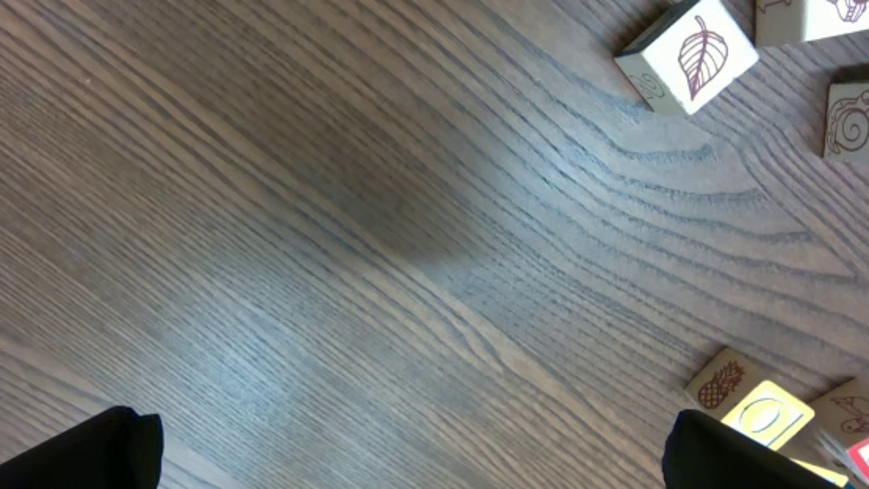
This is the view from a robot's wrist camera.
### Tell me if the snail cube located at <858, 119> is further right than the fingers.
yes

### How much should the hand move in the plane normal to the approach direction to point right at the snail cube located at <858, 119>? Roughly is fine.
18 centimetres to the right, 4 centimetres up

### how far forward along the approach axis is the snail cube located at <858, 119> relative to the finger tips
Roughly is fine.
roughly 12 centimetres

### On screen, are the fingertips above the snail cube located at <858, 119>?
no

